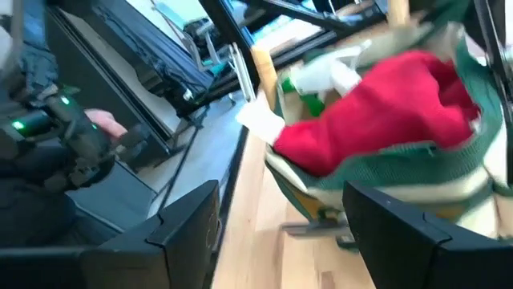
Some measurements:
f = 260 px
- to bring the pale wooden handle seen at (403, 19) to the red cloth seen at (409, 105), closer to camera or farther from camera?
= closer
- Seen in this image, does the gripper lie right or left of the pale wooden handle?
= left
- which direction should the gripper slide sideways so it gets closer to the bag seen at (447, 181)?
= right
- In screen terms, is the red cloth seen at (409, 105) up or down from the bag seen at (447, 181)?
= up
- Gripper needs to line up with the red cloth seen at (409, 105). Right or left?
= right
